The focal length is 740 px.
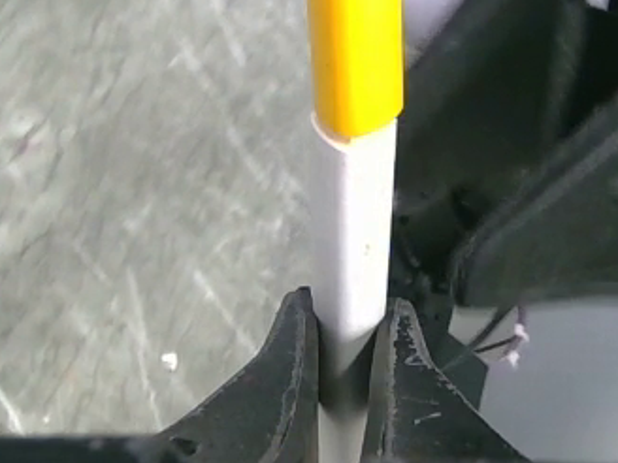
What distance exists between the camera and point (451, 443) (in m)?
0.08

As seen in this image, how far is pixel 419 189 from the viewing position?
18.3 centimetres

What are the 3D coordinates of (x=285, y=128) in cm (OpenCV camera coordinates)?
(-1.6, -7.4, 53.7)

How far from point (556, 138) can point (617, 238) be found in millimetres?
69

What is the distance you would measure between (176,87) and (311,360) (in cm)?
41.3

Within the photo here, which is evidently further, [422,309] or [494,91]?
[422,309]

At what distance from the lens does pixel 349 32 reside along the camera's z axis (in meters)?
0.09

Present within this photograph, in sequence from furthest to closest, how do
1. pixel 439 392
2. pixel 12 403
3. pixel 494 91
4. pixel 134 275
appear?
pixel 134 275, pixel 12 403, pixel 494 91, pixel 439 392

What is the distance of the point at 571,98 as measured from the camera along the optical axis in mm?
191

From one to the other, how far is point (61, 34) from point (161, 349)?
20.6 centimetres

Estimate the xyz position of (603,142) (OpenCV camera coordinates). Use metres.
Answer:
(0.051, -0.016, 0.124)

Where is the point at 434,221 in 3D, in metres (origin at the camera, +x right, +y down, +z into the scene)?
(0.085, -0.007, 0.494)

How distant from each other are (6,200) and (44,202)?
1.9 centimetres

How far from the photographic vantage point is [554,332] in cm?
60.0

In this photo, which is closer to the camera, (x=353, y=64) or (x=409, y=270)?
(x=353, y=64)

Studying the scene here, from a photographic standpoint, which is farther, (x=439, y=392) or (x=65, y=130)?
(x=65, y=130)

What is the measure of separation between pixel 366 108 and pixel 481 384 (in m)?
0.45

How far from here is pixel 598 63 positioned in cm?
18.7

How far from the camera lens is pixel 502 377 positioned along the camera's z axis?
53.5 centimetres

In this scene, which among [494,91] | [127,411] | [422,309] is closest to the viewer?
[494,91]

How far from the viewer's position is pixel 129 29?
19.56 inches

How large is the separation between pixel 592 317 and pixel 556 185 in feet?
1.88

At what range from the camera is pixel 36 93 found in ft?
1.42
